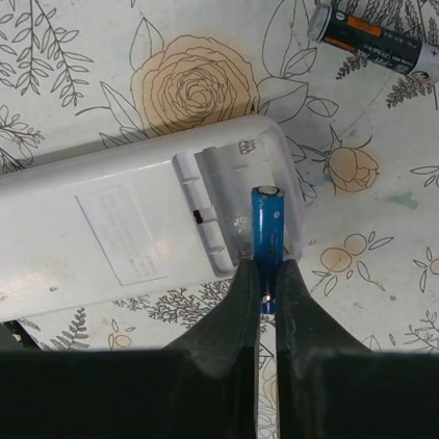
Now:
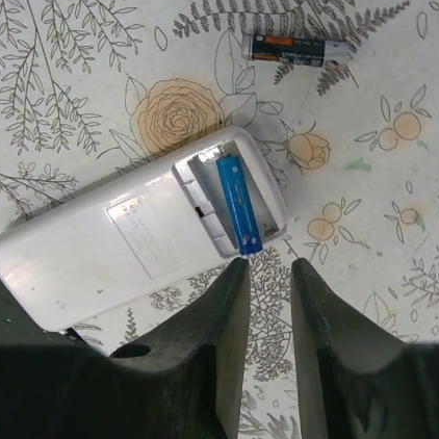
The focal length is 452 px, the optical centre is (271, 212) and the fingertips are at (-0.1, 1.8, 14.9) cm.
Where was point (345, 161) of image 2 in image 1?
[391, 192]
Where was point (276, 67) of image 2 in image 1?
[345, 57]
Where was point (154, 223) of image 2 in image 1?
[137, 221]
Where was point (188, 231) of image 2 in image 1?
[179, 238]
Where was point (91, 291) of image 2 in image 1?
[41, 287]
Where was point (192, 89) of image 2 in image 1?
[227, 58]
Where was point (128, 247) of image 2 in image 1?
[98, 244]
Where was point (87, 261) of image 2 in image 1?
[42, 253]
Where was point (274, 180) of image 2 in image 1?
[299, 193]
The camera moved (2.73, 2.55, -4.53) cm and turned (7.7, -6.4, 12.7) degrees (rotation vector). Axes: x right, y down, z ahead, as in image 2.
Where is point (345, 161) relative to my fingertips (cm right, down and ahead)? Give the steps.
Match in image 1: (391, 192)
Lens distortion: small
Corrected for the turn = (391, 192) rotated by (-7.7, 6.4, -12.7) degrees = (446, 220)
Disparity in x = 446 - 345 = 101 px
Pixels from centre = 446 - 271 = 175 px
Depth = (focal length * move right - pixels from centre * move ahead) / disparity = (452 * 2.73 - 175 * (-4.53)) / 101 = (1233.96 - (-792.75)) / 101 = 2026.71 / 101 = 20.1 cm
Right of the camera = (x - centre x) * depth / focal length = (345 - 271) * 20.1 / 452 = 3.3 cm
Down from the camera = (y - centre y) * depth / focal length = (161 - 212) * 20.1 / 452 = -2.3 cm
Offset = (right, down, depth) - fingertips = (3.3, -2.3, 20.1) - (-0.1, 1.8, 14.9) = (3.4, -4.1, 5.2) cm
Is that point where the fingertips would close? no
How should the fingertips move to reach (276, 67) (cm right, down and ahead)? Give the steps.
Match in image 1: (345, 57)
Lens distortion: small
Corrected for the turn = (345, 57) rotated by (-7.7, 6.4, -12.7) degrees = (365, 102)
Disparity in x = 365 - 276 = 89 px
Pixels from centre = 365 - 271 = 94 px
Depth = (focal length * move right - pixels from centre * move ahead) / disparity = (452 * 2.73 - 94 * (-4.53)) / 89 = (1233.96 - (-425.82)) / 89 = 1659.78 / 89 = 18.6 cm
Right of the camera = (x - centre x) * depth / focal length = (276 - 271) * 18.6 / 452 = 0.2 cm
Down from the camera = (y - centre y) * depth / focal length = (67 - 212) * 18.6 / 452 = -6.0 cm
Offset = (right, down, depth) - fingertips = (0.2, -6.0, 18.6) - (-0.1, 1.8, 14.9) = (0.3, -7.8, 3.7) cm
Is that point where the fingertips would close? no
